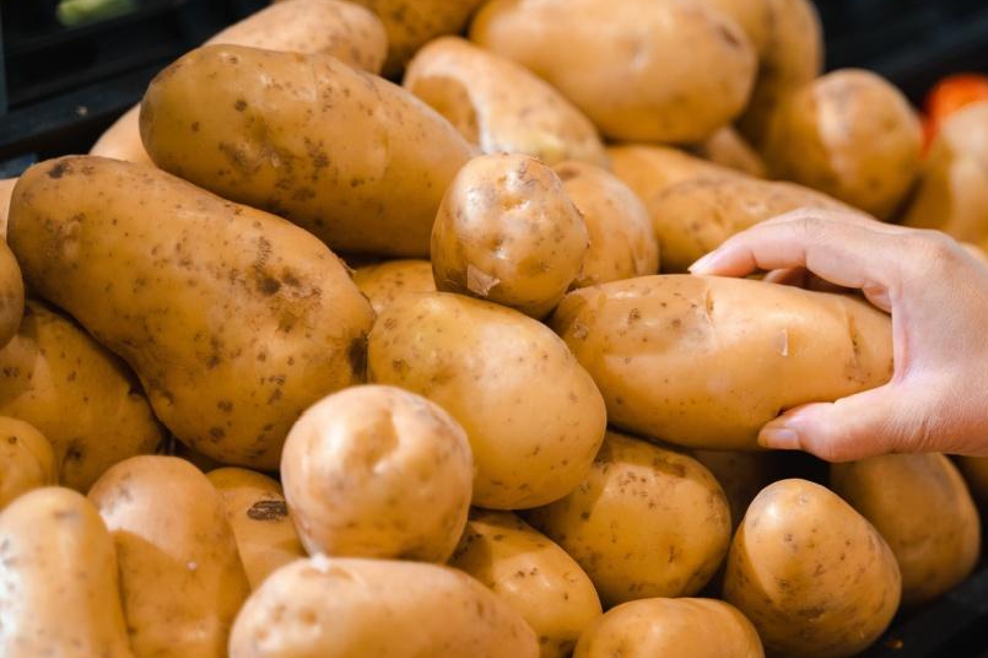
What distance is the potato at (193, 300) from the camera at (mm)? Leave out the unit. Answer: 628
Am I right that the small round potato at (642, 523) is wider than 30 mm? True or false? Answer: True
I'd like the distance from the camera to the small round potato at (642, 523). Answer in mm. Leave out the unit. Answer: 666
